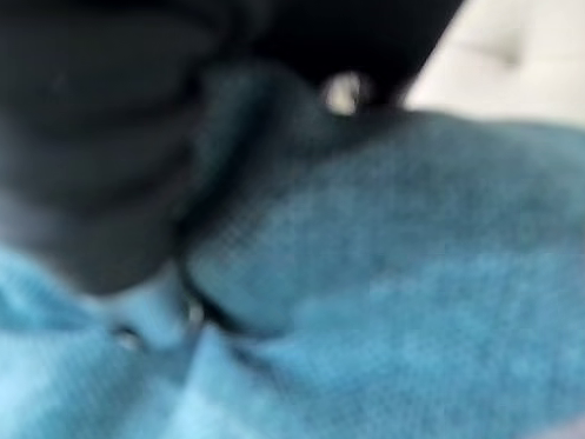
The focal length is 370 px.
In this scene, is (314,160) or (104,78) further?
(314,160)

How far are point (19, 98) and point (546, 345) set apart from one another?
104 millimetres

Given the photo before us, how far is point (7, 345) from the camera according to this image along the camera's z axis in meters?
0.097

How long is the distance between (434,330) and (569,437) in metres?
0.036

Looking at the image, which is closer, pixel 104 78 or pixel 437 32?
pixel 104 78

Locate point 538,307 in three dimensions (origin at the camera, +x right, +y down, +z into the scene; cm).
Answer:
(5.6, 2.0, 8.5)

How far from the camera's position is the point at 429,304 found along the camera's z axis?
80mm

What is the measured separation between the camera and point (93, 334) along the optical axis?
0.093 metres

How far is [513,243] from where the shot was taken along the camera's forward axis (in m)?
0.089

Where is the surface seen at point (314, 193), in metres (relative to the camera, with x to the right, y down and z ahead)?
(0.005, -0.006, 0.085)

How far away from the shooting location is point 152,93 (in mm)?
59

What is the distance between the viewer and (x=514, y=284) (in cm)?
8.6

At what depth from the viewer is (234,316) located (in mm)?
88

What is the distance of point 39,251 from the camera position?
0.222ft

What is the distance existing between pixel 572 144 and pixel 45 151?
0.121 metres

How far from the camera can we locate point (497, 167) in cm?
9.5

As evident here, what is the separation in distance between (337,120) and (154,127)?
1.70 inches

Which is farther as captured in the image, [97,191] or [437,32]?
[437,32]

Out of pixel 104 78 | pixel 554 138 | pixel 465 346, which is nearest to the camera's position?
pixel 104 78

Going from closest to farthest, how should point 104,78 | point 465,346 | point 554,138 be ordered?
point 104,78 → point 465,346 → point 554,138

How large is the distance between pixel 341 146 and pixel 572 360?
6.6cm

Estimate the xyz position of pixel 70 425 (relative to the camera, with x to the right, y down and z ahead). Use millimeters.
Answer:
(-55, 51, 86)

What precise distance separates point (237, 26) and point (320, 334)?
0.063m
